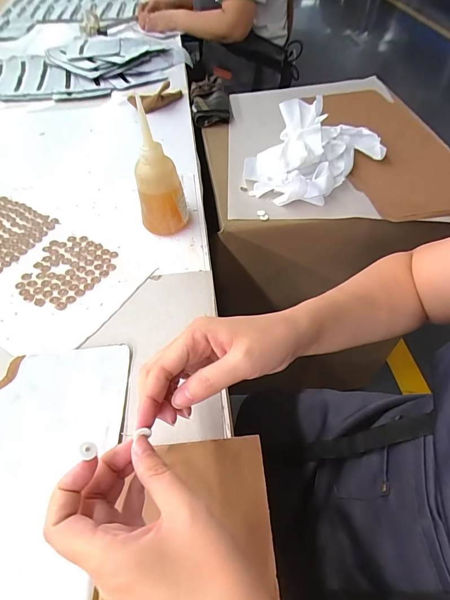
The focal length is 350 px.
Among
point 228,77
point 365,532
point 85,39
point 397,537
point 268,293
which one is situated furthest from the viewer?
point 228,77

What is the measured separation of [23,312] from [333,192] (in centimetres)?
47.6

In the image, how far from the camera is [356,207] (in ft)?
1.776

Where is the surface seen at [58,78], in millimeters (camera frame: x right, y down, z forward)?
(-374, -499, 792)

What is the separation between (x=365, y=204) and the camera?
546 millimetres

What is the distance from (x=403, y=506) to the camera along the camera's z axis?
0.336 metres

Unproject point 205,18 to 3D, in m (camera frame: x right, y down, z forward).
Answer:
(-0.053, -0.764, 0.954)

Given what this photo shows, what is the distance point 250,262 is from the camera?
0.592m

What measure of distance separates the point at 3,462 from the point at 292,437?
34.9cm

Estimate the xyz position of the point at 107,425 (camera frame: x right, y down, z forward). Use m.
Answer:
(-0.112, 0.120, 0.336)

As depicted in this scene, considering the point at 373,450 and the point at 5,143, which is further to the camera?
the point at 5,143

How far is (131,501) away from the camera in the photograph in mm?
243

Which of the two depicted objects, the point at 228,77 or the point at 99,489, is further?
the point at 228,77

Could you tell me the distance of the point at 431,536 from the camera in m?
0.310

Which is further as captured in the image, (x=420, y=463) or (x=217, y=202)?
(x=217, y=202)

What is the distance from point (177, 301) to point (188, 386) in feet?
0.600

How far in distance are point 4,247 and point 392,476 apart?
1.811ft

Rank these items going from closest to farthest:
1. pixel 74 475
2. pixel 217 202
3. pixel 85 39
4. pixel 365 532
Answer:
pixel 74 475
pixel 365 532
pixel 217 202
pixel 85 39

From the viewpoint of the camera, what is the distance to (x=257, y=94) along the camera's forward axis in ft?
2.629

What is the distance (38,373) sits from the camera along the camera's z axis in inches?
14.41

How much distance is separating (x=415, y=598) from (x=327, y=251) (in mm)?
448

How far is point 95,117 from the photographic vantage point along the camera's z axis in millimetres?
711

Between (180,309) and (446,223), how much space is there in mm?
440
